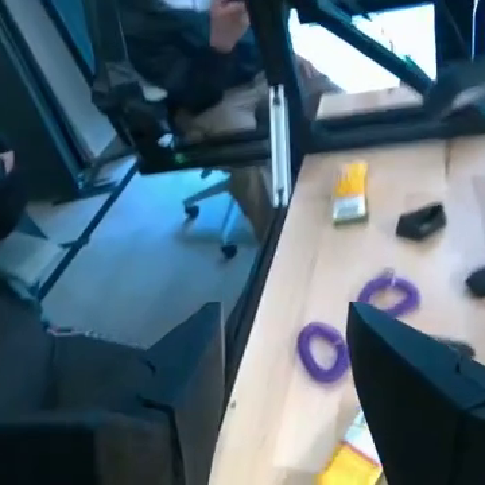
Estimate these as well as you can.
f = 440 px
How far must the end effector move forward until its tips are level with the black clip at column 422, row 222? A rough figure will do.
0.33 m
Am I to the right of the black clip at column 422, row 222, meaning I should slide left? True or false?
false
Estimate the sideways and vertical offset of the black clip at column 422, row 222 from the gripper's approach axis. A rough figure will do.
0.16 m right / 0.08 m down
